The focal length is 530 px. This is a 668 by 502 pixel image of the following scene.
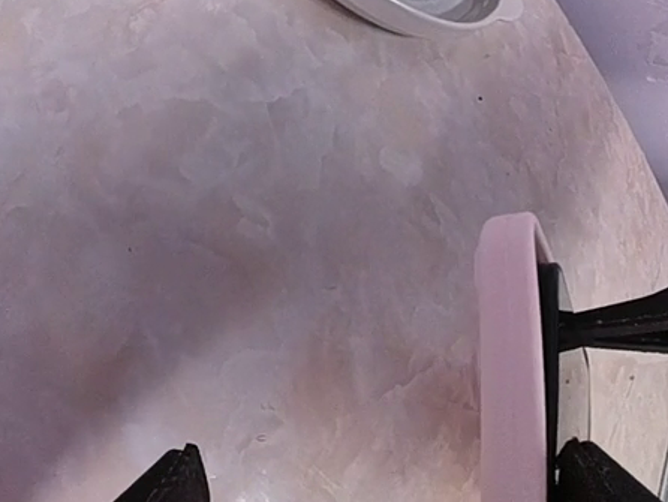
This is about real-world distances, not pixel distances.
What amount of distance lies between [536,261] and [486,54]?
0.758ft

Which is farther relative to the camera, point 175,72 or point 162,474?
point 175,72

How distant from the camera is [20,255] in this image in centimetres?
12.5

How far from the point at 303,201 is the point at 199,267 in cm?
4.7

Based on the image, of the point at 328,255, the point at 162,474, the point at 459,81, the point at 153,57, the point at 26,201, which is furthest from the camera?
the point at 459,81

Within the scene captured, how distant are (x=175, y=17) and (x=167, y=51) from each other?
0.02 meters

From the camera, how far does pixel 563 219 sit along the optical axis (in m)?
0.31

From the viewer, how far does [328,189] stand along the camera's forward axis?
19.6 centimetres

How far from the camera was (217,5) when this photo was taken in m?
0.18

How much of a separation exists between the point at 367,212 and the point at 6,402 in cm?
14.4

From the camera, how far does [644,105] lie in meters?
0.49

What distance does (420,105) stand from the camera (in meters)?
0.24

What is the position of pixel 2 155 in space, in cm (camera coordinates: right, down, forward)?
(-9.3, -2.5, 12.6)

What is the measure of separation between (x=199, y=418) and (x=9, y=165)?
0.09 metres

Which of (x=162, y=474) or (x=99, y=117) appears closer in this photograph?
(x=162, y=474)

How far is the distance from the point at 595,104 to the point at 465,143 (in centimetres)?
21.9

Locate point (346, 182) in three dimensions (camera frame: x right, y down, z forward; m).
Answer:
(0.005, -0.026, 0.202)

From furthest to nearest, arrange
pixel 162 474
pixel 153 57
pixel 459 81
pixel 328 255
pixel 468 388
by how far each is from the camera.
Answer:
pixel 459 81, pixel 468 388, pixel 328 255, pixel 153 57, pixel 162 474

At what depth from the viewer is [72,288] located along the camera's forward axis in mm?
132

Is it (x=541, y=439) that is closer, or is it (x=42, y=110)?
(x=541, y=439)

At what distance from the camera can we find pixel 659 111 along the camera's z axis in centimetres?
48.8

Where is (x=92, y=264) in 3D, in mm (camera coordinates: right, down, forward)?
(-67, 4, 137)

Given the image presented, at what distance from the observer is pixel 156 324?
0.476 ft
